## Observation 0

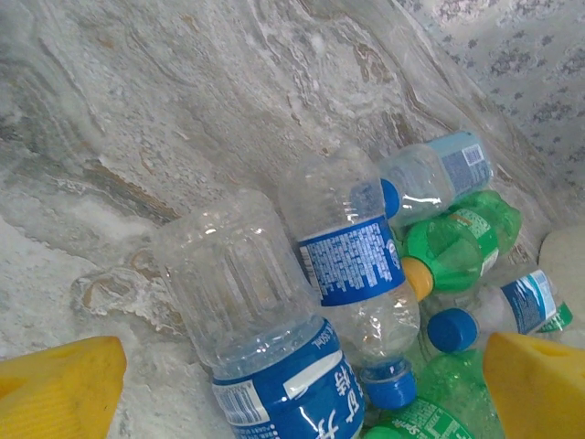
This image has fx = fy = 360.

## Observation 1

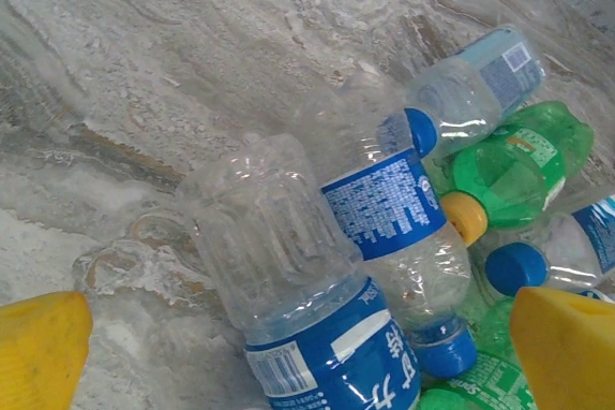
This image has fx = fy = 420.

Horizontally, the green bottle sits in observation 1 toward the right.
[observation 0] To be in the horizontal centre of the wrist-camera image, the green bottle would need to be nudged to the left.
